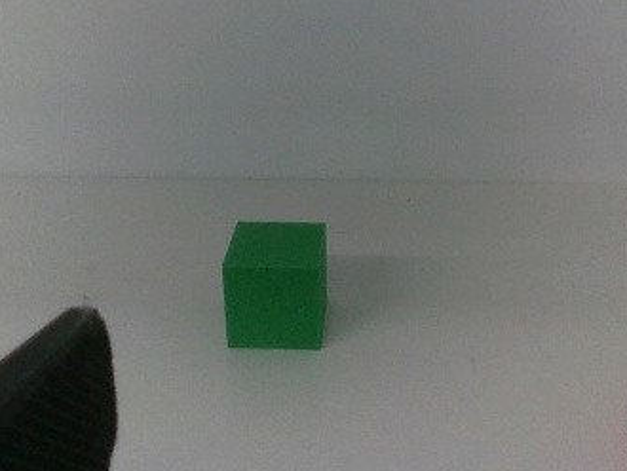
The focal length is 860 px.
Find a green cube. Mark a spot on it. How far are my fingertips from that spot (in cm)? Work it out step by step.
Where the fingertips would meet: pixel (371, 380), depth ≈ 11.9 cm
Green cube: pixel (274, 268), depth ≈ 45.0 cm
Ahead = object depth - fingertip depth = 45.0 - 11.9 = 33.1 cm
Right of the fingertips ≈ -3.0 cm
Down from the fingertips ≈ 3.1 cm
Distance = √(ahead² + right² + down²) = √(33.1² + (-3.0)² + 3.1²) = 33.4 cm
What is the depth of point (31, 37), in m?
0.632
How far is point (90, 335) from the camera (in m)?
0.107
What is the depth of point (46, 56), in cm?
63.8
